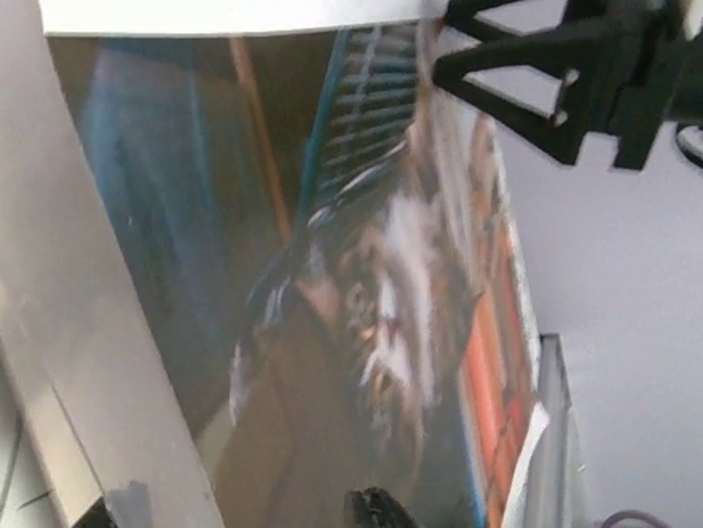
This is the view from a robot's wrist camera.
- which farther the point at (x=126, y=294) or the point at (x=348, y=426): The point at (x=348, y=426).
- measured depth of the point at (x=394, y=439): 247 millimetres.
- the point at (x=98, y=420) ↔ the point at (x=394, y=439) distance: 151 millimetres.
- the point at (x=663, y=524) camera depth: 798 millimetres.
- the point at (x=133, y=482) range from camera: 119 millimetres.
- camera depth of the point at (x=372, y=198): 258 millimetres.
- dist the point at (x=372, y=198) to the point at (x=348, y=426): 87 millimetres.
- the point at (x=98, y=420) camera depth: 112 millimetres.
